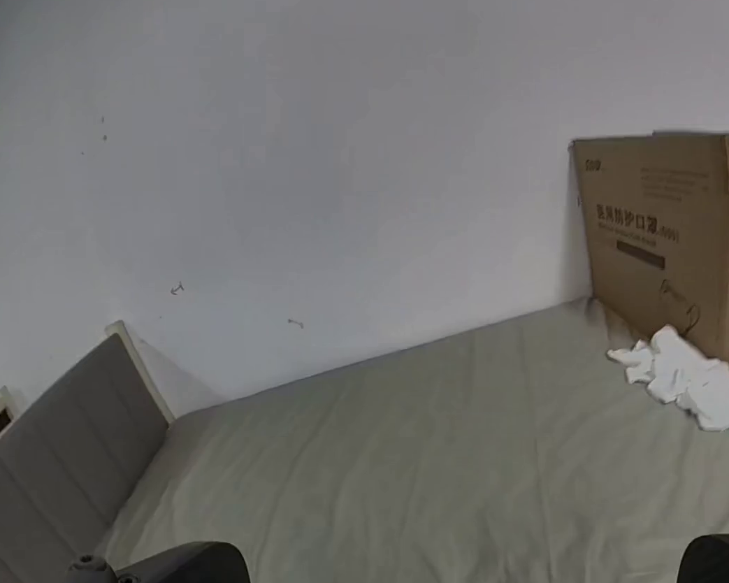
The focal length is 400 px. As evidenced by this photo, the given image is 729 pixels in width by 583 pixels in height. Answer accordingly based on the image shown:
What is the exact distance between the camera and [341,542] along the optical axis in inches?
22.05

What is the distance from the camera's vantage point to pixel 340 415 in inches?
36.78

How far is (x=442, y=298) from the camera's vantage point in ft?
3.786

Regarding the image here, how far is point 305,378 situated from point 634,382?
924mm

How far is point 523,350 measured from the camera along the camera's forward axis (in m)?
0.927

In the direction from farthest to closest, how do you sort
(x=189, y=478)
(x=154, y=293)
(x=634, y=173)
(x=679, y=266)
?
1. (x=154, y=293)
2. (x=189, y=478)
3. (x=634, y=173)
4. (x=679, y=266)

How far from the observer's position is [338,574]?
49.8 cm

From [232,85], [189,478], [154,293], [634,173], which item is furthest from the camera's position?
[154,293]

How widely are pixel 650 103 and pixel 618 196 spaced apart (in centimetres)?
44.5

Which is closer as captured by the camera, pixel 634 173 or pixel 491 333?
pixel 634 173

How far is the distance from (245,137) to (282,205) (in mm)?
224

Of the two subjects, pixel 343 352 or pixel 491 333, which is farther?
pixel 343 352

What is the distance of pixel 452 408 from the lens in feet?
2.642

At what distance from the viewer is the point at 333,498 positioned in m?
0.664

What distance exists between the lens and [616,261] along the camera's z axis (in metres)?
0.903

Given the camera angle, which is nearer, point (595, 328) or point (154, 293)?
point (595, 328)

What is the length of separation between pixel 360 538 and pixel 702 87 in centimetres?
157.4

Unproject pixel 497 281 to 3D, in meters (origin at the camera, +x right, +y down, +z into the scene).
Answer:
(0.391, -0.035, 1.131)

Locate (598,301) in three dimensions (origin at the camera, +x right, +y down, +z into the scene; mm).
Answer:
(693, 15, 1046)

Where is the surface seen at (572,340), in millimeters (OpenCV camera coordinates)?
(513, 116, 890)

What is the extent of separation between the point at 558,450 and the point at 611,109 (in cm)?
99.0

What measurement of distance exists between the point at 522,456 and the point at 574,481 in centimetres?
11.0

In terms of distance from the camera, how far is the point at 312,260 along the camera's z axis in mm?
1145
